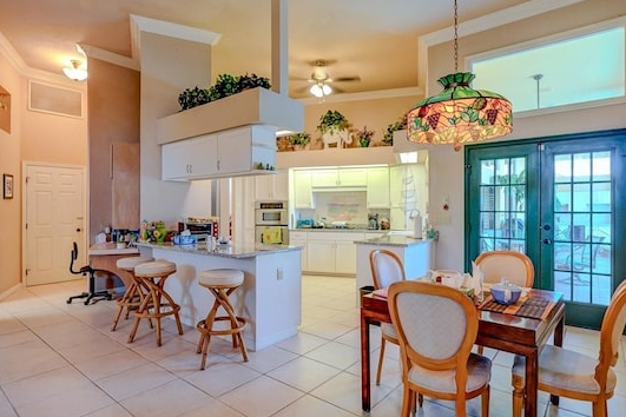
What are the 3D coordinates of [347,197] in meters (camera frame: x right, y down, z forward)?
(0.72, -0.23, 7.52)

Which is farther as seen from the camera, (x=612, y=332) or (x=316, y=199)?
(x=316, y=199)

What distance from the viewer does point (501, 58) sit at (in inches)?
171

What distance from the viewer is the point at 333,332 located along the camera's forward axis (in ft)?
12.5

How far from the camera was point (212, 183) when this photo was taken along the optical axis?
5410 mm

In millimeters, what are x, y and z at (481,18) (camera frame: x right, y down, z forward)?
(2054, -2313, 4336)

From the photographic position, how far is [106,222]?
18.3 feet

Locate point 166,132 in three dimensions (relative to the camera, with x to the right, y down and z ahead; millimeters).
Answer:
(-1844, -963, 4667)

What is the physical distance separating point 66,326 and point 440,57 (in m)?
5.57

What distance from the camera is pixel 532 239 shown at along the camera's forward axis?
4094 millimetres

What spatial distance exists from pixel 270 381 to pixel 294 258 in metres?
1.28

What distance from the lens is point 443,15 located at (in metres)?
4.34

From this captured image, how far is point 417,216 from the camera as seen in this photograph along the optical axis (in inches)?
187

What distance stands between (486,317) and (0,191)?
6.36 m

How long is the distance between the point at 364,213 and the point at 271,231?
75.7 inches

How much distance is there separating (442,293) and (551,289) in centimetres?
309

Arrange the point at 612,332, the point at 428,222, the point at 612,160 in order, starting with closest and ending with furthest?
the point at 612,332 < the point at 612,160 < the point at 428,222

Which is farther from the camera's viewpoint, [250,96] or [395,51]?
[395,51]

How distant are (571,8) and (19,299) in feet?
26.0

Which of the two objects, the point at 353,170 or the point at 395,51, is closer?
the point at 395,51

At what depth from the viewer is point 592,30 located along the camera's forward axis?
12.2 feet

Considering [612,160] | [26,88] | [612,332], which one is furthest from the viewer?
[26,88]

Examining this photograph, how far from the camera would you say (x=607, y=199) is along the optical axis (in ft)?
12.0
